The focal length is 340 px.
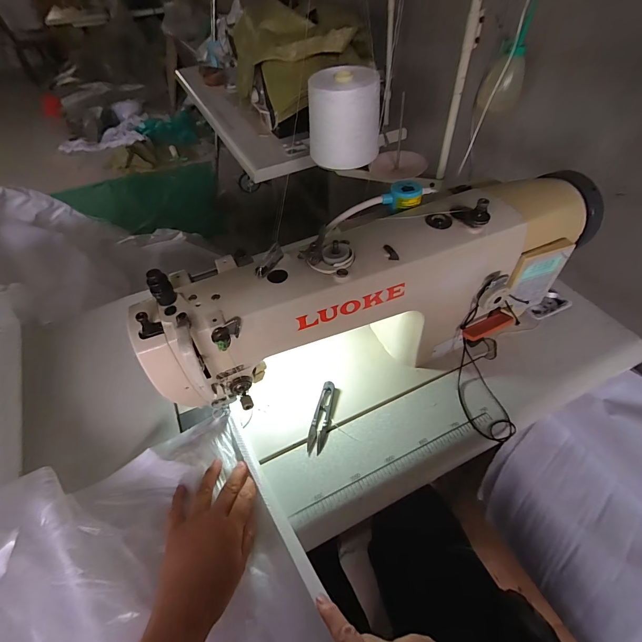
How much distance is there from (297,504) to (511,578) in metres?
0.816

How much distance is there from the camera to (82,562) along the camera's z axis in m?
0.343

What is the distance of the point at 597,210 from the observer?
1.478 ft

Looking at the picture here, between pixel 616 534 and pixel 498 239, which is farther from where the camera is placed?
pixel 616 534

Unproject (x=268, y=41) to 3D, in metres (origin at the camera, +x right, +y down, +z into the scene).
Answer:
(-0.146, -0.770, 0.947)

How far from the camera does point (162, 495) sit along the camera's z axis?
1.394 feet

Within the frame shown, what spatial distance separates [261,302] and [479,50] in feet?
2.075

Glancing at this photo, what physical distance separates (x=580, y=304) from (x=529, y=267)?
9.73 inches

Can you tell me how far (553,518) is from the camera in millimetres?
586

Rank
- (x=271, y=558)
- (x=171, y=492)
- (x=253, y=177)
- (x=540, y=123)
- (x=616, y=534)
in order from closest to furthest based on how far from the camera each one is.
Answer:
1. (x=271, y=558)
2. (x=171, y=492)
3. (x=616, y=534)
4. (x=540, y=123)
5. (x=253, y=177)

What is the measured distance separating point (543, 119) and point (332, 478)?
95.3cm

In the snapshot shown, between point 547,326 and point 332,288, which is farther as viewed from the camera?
point 547,326

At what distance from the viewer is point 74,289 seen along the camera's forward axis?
1.364 meters

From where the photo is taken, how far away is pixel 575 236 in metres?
0.463

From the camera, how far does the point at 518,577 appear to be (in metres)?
0.856

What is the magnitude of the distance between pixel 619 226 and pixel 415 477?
1.058m

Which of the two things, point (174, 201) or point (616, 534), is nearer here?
point (616, 534)

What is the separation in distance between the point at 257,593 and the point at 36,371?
494 millimetres

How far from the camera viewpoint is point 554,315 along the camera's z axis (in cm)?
58.7

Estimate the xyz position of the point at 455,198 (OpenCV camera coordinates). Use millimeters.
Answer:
(174, -158, 445)

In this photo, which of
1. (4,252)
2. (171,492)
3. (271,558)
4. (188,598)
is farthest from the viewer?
(4,252)

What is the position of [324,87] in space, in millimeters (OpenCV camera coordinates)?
(7, -450, 664)

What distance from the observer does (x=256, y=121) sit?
49.69 inches
